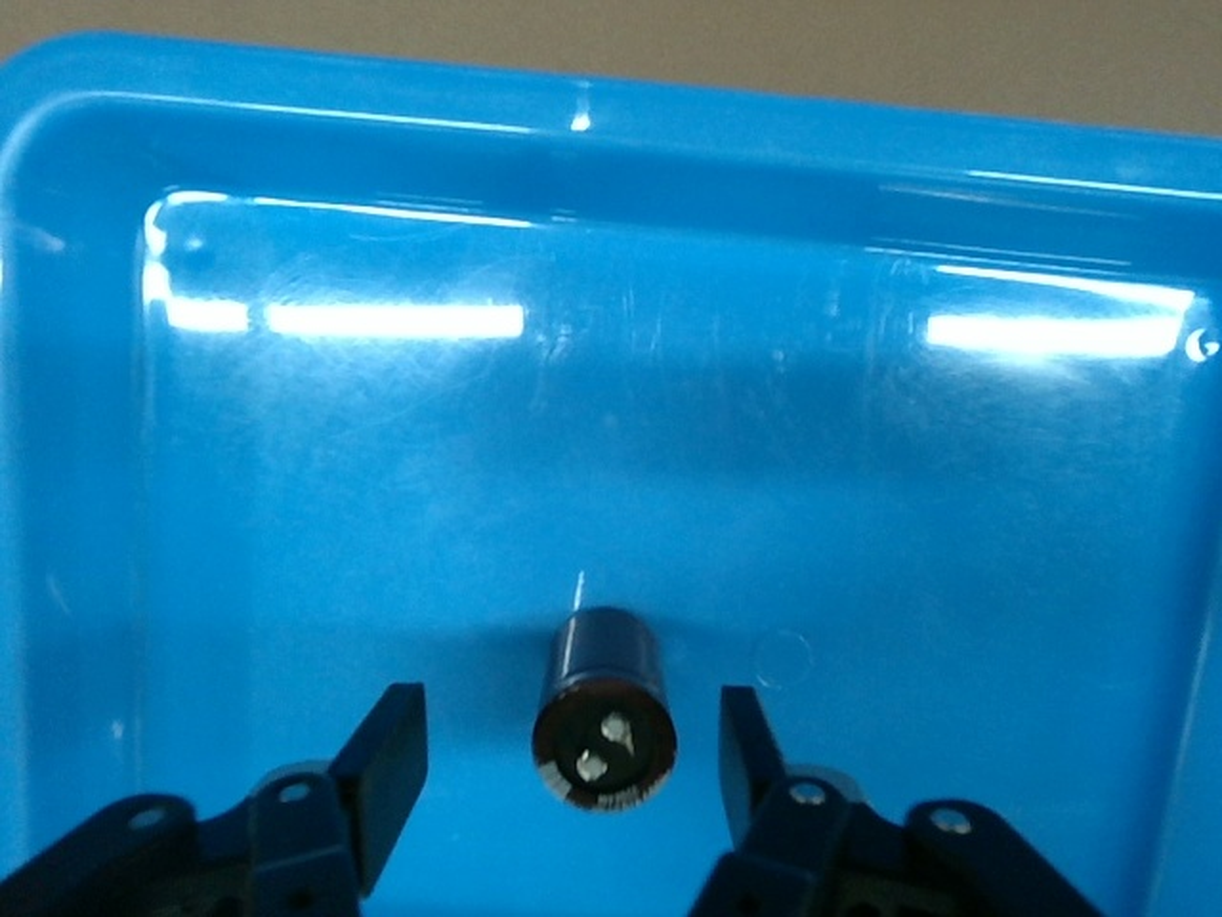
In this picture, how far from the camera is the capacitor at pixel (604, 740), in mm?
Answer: Approximately 150mm
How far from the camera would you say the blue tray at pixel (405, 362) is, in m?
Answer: Approximately 0.188m
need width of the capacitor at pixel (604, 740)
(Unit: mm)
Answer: Approximately 26mm
